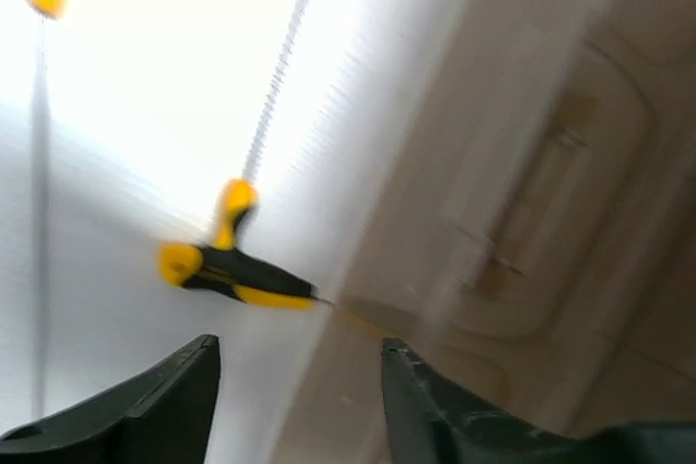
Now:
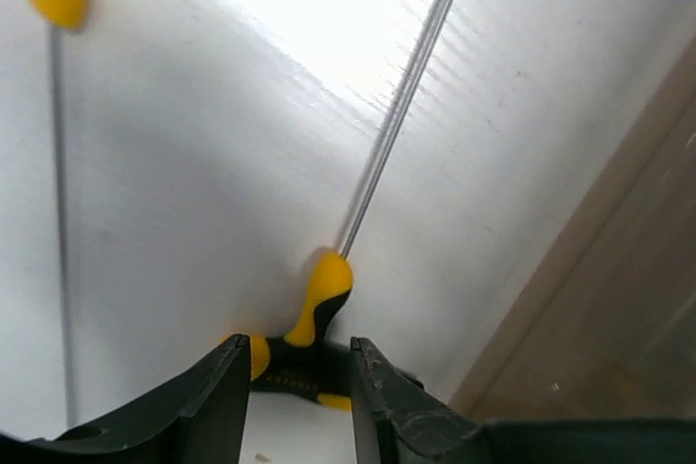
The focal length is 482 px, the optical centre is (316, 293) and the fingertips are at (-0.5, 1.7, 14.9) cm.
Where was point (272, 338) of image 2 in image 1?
[200, 246]
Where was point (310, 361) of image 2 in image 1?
[229, 262]
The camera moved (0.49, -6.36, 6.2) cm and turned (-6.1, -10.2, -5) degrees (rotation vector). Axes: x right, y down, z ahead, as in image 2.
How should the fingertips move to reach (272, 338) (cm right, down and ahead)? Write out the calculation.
Same point in image 1: (200, 246)
Lens distortion: small
Corrected for the turn = (200, 246) rotated by (6.1, 10.2, 5) degrees = (293, 189)
Parallax in y = 189 − 338 = -149 px
Pixels from centre = 189 − 293 = -104 px
Depth = (focal length × move down − pixels from centre × move ahead) ÷ parallax = (482 × (-6.36) − (-104) × 6.2) ÷ (-149) = (-3065.52 − (-644.8)) ÷ (-149) = -2420.72 ÷ (-149) = 16.2 cm
Right of the camera = (x − centre x) × depth ÷ focal length = (272 − 316) × 16.2 ÷ 482 = -1.5 cm
Down from the camera = (y − centre y) × depth ÷ focal length = (338 − 293) × 16.2 ÷ 482 = 1.5 cm
Offset = (right, down, depth) − fingertips = (-1.5, 1.5, 16.2) − (-0.5, 1.7, 14.9) = (-1.0, -0.2, 1.3) cm
Between the fingers? maybe
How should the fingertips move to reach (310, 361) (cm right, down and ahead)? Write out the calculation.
Same point in image 1: (229, 262)
Lens distortion: small
Corrected for the turn = (229, 262) rotated by (6.1, 10.2, 5) degrees = (320, 207)
Parallax in y = 207 − 361 = -154 px
Pixels from centre = 207 − 293 = -86 px
Depth = (focal length × move down − pixels from centre × move ahead) ÷ parallax = (482 × (-6.36) − (-86) × 6.2) ÷ (-154) = (-3065.52 − (-533.2)) ÷ (-154) = -2532.32 ÷ (-154) = 16.4 cm
Right of the camera = (x − centre x) × depth ÷ focal length = (310 − 316) × 16.4 ÷ 482 = -0.2 cm
Down from the camera = (y − centre y) × depth ÷ focal length = (361 − 293) × 16.4 ÷ 482 = 2.3 cm
Offset = (right, down, depth) − fingertips = (-0.2, 2.3, 16.4) − (-0.5, 1.7, 14.9) = (0.3, 0.6, 1.5) cm
Between the fingers? maybe
